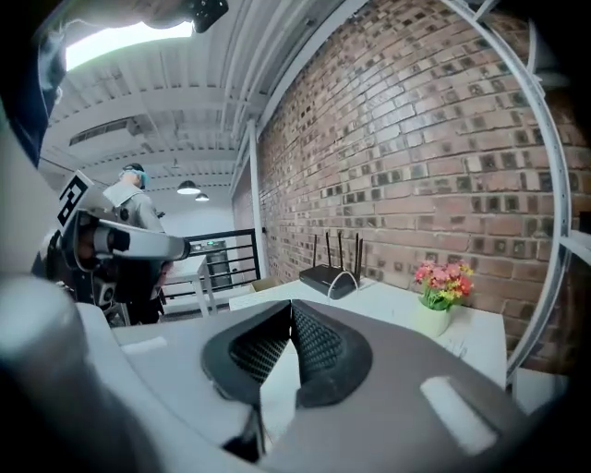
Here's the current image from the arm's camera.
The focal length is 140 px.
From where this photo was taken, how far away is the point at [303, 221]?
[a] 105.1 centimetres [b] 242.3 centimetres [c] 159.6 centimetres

a

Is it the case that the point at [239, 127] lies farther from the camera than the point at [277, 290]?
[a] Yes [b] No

a

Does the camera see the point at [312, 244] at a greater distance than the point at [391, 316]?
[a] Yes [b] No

a

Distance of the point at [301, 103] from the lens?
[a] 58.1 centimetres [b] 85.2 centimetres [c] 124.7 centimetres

b

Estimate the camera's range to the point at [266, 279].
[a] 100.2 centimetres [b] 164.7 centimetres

b

